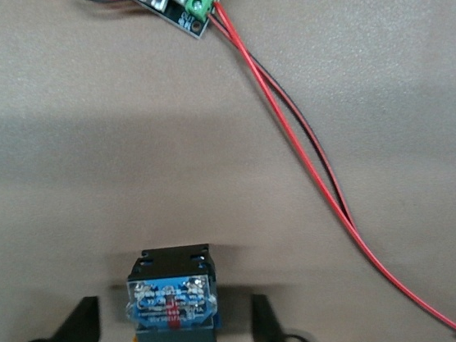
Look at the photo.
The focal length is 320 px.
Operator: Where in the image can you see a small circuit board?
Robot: (176, 3)
